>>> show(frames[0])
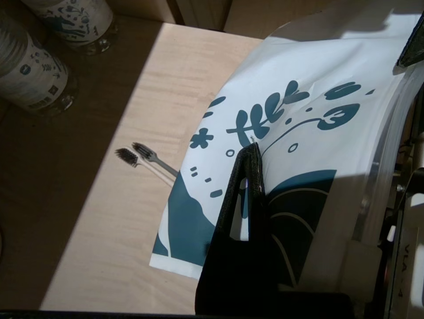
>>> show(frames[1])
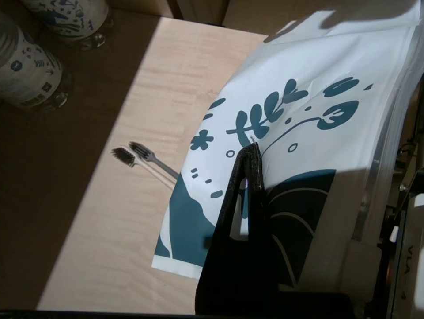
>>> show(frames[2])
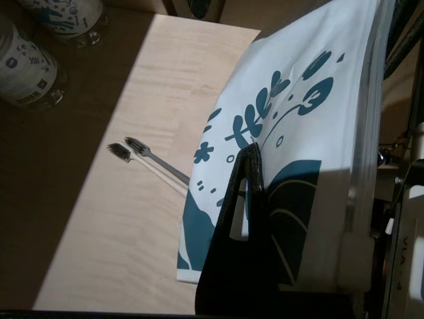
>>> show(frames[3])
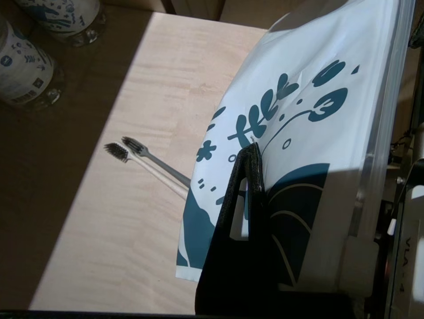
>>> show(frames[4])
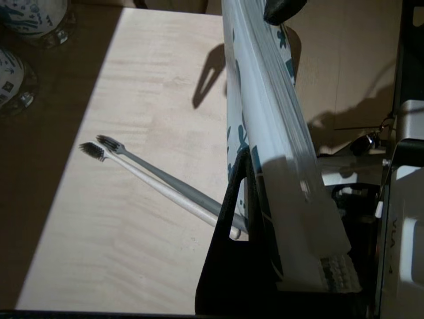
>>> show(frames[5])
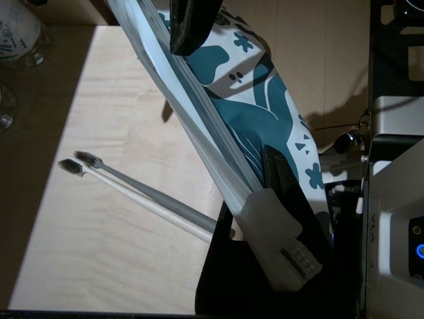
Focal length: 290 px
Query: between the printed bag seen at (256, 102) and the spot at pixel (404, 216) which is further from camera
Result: The spot at pixel (404, 216)
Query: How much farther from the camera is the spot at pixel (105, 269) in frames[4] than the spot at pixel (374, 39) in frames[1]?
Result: 162 millimeters
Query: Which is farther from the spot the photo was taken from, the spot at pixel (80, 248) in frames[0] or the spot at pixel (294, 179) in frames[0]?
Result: The spot at pixel (80, 248) in frames[0]
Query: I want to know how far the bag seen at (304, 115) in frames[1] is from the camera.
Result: 99 millimeters
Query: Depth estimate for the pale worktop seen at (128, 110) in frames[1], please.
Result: 324 millimeters
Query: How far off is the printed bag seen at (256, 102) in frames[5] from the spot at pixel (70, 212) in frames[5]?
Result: 244 millimeters
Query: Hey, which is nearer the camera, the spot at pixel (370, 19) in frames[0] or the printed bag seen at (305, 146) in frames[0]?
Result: The printed bag seen at (305, 146) in frames[0]
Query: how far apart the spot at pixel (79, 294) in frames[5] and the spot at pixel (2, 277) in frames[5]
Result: 88 millimeters
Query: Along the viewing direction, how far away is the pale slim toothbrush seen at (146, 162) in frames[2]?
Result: 298 millimeters
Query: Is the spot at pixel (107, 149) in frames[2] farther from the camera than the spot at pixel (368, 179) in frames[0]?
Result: Yes
